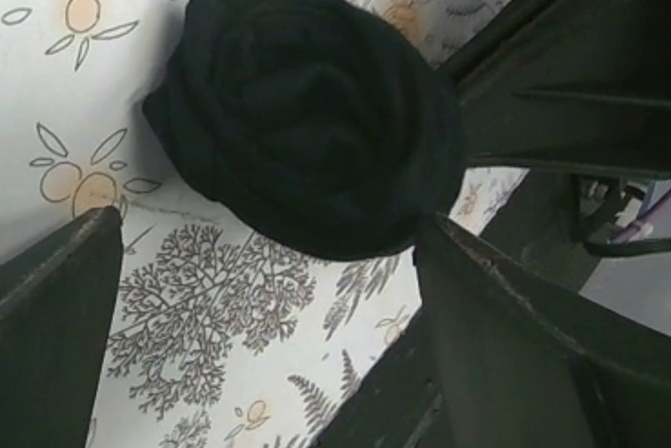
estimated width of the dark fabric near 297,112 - 72mm
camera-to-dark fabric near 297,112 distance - 157mm
